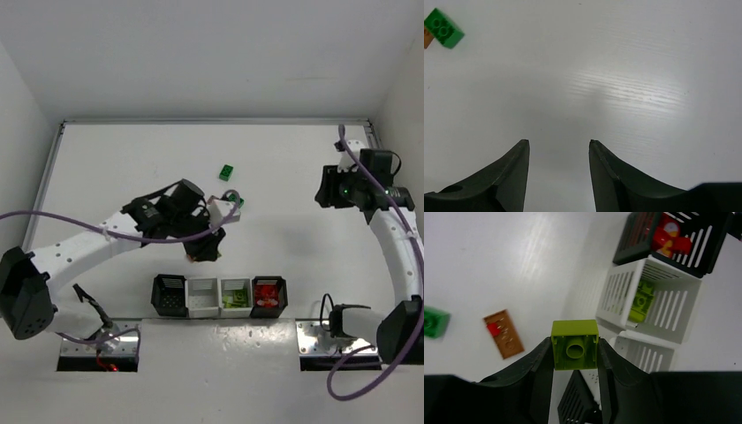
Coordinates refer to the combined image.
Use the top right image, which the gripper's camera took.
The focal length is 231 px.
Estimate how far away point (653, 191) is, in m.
0.065
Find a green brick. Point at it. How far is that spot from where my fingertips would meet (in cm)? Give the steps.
Where the fingertips would meet: at (558, 143), depth ~ 14.9 cm
Green brick: at (443, 28), depth ~ 32.8 cm
Forward = object depth - fingertip depth = 32.8 - 14.9 = 17.9 cm
Right of the fingertips ~ -17.0 cm
Down from the fingertips ~ -14.0 cm
Distance = sqrt(forward**2 + right**2 + down**2) = sqrt(17.9**2 + (-17.0)**2 + (-14.0)**2) = 28.4 cm
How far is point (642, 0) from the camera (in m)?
0.305
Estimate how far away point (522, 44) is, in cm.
33.2
